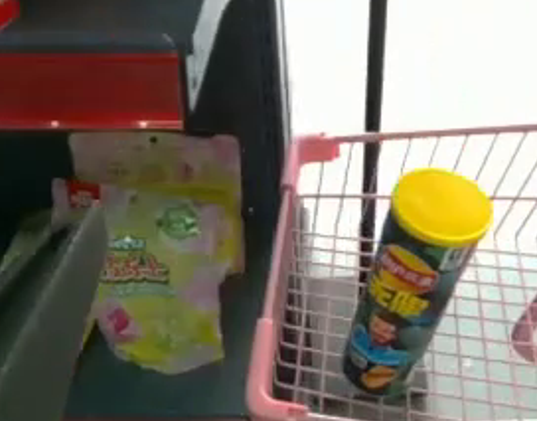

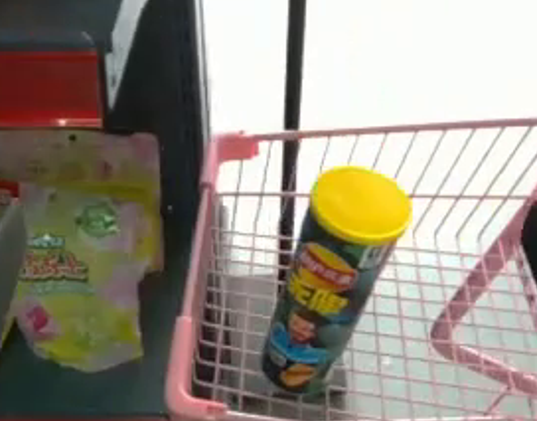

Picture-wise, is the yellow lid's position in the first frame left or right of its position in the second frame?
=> Right.
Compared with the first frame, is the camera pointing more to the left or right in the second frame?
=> Right.
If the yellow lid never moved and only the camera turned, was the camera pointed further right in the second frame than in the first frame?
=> Yes.
